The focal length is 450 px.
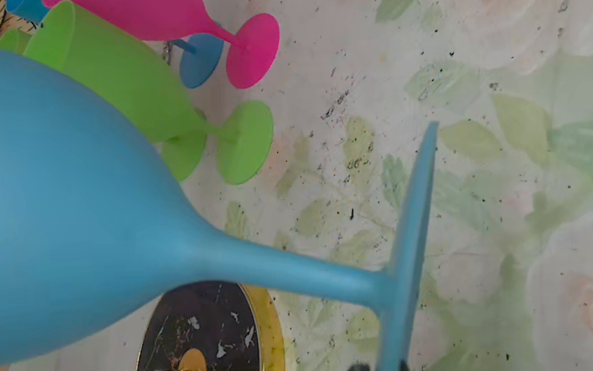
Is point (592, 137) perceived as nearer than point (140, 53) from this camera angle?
Yes

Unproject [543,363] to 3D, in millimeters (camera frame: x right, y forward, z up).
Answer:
(126, 223, -85)

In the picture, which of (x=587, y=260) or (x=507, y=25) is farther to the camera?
(x=507, y=25)

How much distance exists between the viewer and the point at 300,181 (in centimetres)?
37.2

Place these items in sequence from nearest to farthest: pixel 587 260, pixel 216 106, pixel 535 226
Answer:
pixel 587 260
pixel 535 226
pixel 216 106

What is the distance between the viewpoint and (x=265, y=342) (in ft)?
1.116

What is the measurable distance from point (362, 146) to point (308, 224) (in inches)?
2.78

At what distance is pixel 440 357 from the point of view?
262 millimetres

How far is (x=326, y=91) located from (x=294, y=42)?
70mm

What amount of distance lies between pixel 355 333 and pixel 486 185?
0.125 metres

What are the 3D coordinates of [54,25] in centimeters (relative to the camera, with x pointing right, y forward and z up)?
(-16.1, 33.8, 10.5)

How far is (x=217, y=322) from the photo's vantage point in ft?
1.229

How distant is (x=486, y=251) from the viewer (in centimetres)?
25.3

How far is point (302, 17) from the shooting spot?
415mm

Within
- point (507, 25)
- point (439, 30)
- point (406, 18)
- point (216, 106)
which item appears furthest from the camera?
point (216, 106)

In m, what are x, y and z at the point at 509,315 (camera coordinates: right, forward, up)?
(0.116, 0.238, -0.066)

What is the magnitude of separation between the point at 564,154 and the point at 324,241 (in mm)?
176

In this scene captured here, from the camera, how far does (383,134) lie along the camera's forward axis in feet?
1.057

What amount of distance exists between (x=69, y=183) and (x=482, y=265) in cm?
21.8

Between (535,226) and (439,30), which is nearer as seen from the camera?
(535,226)

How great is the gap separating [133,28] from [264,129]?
12.6 centimetres

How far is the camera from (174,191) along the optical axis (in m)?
0.115

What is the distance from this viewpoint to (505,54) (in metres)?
0.265
